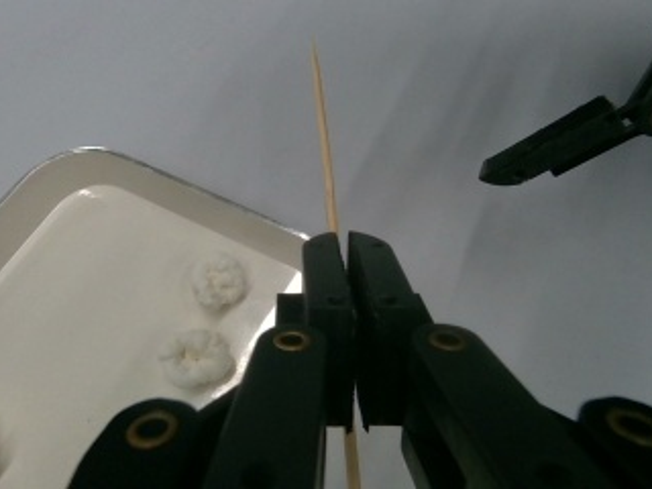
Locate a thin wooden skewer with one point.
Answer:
(322, 129)

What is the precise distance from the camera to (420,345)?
0.07 meters

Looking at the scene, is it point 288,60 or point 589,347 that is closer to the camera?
point 589,347

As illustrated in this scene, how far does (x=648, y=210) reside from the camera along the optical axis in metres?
0.20

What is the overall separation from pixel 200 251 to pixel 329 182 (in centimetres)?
6.4

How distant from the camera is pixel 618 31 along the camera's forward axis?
0.25 m

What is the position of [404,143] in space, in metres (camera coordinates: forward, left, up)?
(0.213, -0.037, 0.048)

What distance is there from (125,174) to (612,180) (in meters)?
0.22

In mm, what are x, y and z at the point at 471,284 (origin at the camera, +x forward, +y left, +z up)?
(181, -58, -16)

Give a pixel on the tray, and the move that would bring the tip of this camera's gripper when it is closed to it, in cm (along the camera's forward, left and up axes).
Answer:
(82,168), offset (7.4, 11.0, 4.0)

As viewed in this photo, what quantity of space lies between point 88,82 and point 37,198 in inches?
3.28

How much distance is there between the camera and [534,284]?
0.18 m

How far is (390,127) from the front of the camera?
0.712ft

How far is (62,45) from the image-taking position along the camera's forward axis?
9.52 inches

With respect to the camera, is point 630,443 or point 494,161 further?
point 494,161

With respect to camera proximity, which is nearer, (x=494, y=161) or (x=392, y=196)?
(x=494, y=161)

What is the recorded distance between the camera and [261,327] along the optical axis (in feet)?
0.55

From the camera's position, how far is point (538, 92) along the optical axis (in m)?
0.23

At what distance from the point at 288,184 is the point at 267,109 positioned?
47 mm
